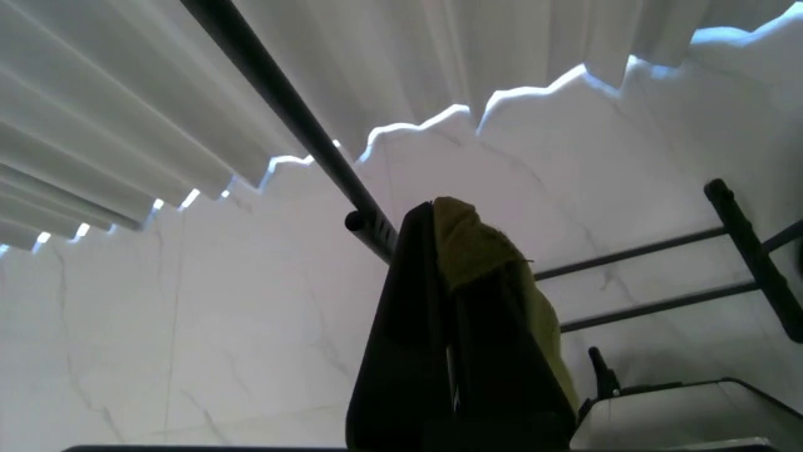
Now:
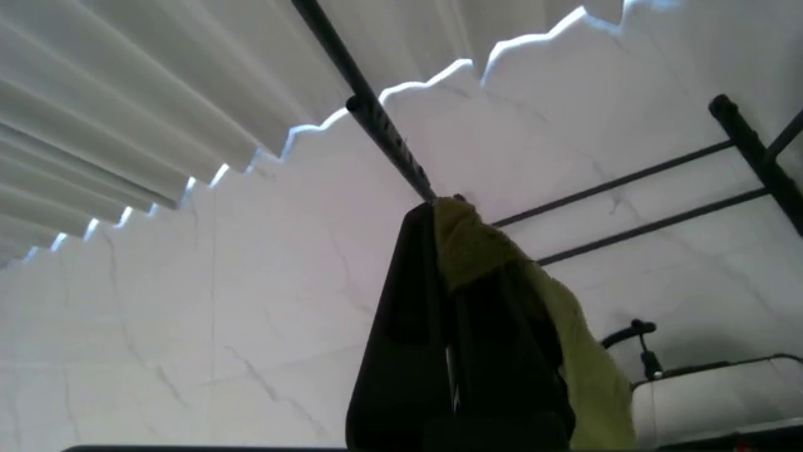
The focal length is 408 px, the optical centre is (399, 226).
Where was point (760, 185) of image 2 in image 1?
[752, 279]
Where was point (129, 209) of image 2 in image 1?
[86, 225]
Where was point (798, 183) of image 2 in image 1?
[790, 283]
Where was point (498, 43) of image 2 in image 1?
[496, 92]
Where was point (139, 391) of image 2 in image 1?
[81, 435]
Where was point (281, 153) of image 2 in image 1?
[260, 184]
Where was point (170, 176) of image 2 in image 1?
[134, 197]
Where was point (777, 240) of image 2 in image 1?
[766, 337]
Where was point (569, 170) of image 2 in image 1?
[561, 238]
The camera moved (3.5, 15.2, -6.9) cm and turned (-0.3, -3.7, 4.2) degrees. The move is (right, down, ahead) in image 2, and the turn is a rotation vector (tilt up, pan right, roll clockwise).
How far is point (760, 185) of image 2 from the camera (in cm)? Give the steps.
In image 1: (752, 279)
Lens distortion: small
With the camera's turn undone = (752, 279) rotated by (0.3, 3.7, -4.2) degrees = (804, 251)
Shift in y = 251 - 185 = 66 px
Pixels from centre = 251 - 226 = 25 px
Depth = (focal length × move down - pixels from centre × move ahead) / shift = (408 × 15.2 - 25 × (-6.9)) / 66 = (6201.6 - (-172.5)) / 66 = 6374.1 / 66 = 96.6 cm
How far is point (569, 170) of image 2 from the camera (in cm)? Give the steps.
In image 1: (561, 238)
Lens distortion: small
With the camera's turn undone = (561, 238) rotated by (0.3, 3.7, -4.2) degrees = (593, 223)
Shift in y = 223 - 170 = 53 px
Pixels from centre = 223 - 226 = -3 px
Depth = (focal length × move down - pixels from centre × move ahead) / shift = (408 × 15.2 - (-3) × (-6.9)) / 53 = (6201.6 - 20.7) / 53 = 6180.9 / 53 = 116.6 cm
